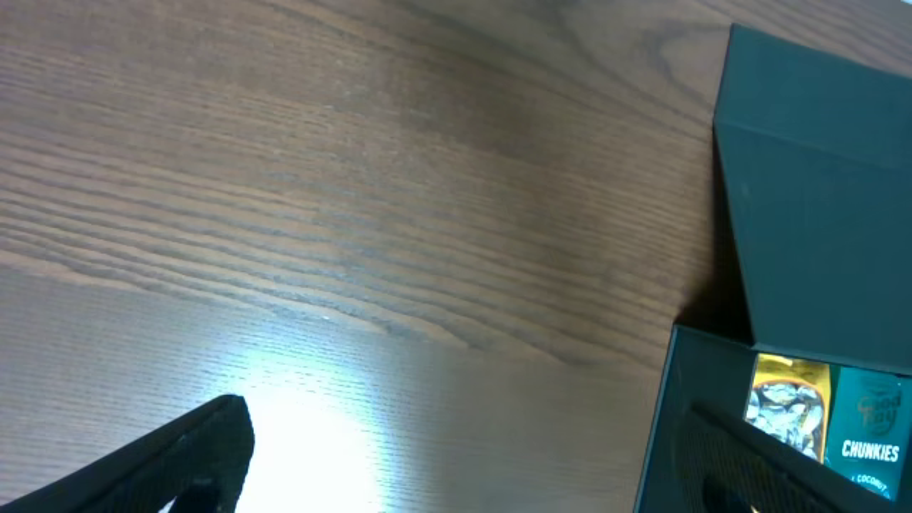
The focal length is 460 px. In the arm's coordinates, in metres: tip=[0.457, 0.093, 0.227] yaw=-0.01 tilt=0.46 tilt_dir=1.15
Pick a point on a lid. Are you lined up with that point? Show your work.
Lid: at (812, 109)
Going straight down, the gripper lands at: (391, 293)
Error right in the picture ≈ 0.346 m
Error up in the picture ≈ 0.151 m
Picture right, in the arm's axes = (cos(yaw), sin(yaw)) = (cos(-0.01), sin(-0.01)) = (1.000, -0.010)
Picture up, in the arm's axes = (-sin(yaw), cos(yaw)) = (0.010, 1.000)
Move = error right × picture right + error up × picture up = 0.346 × (1.000, -0.010) + 0.151 × (0.010, 1.000) = (0.348, 0.148) m
Goal = tip + move = (0.457, 0.093) + (0.348, 0.148) = (0.805, 0.241) m
Length of the move = √(0.348² + 0.148²) = 0.378 m
Lined up (within 0.02 m)? 0.378 ≥ 0.02, so no
